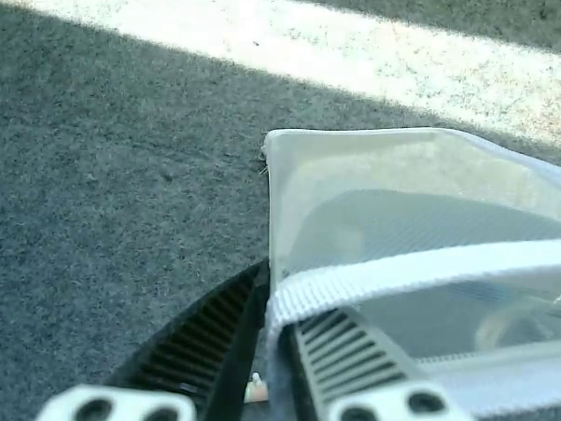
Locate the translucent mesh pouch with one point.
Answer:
(405, 212)

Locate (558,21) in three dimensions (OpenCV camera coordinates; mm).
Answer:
(200, -136, 302)

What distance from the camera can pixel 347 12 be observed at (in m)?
0.306

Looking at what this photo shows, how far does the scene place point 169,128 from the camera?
0.976ft

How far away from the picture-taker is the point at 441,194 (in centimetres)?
26.7

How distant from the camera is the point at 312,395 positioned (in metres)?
0.082

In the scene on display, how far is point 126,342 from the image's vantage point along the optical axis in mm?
277

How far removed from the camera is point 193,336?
99mm

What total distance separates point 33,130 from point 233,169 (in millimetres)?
147

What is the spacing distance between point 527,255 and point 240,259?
19.4 cm

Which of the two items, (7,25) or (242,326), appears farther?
(7,25)

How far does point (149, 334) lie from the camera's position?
0.277m

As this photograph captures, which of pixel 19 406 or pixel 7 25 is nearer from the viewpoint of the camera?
pixel 19 406

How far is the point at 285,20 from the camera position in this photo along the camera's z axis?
0.307 m

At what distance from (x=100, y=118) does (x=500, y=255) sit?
0.276 m

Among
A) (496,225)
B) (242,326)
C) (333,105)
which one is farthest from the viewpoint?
(333,105)

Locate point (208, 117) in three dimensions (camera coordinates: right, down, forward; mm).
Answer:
(-51, -66, 297)

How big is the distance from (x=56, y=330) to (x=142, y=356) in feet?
0.752
